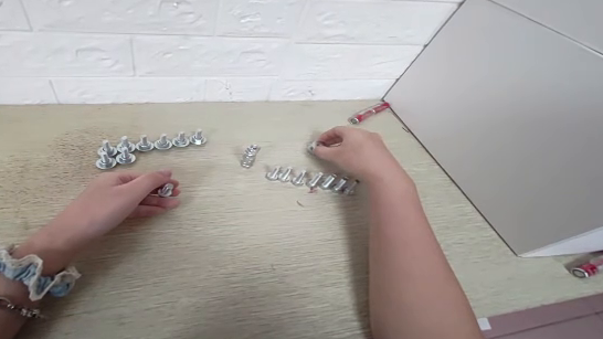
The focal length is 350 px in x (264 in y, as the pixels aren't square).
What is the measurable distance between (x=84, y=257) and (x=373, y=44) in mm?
497

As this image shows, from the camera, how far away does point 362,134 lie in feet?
1.380

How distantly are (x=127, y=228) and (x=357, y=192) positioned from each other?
268mm

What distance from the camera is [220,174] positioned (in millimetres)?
410

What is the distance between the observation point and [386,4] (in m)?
0.444

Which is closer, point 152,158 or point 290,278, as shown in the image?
point 290,278

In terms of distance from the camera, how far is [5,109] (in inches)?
15.31

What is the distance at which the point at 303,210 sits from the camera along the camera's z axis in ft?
1.354

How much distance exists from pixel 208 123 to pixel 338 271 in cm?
28.6

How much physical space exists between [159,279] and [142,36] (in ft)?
1.125

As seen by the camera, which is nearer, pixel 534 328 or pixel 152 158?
pixel 152 158

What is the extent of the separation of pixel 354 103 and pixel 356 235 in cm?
33.3

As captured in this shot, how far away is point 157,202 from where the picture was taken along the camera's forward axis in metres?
0.333

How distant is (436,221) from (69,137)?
46.5 centimetres

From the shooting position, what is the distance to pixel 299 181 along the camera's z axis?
17.31 inches

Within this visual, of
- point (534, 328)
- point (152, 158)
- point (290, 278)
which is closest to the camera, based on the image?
point (290, 278)

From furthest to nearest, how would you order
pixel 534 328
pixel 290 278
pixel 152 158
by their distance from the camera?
1. pixel 534 328
2. pixel 152 158
3. pixel 290 278

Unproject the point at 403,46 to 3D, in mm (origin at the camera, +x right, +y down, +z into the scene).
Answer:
(145, -238, 533)

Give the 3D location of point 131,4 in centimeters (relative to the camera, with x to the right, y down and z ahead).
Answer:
(-17.8, -22.9, 32.3)

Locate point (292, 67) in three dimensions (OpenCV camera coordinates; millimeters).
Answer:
(-14, -193, 496)

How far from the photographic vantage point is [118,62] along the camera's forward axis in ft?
1.275

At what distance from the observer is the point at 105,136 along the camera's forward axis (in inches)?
15.73
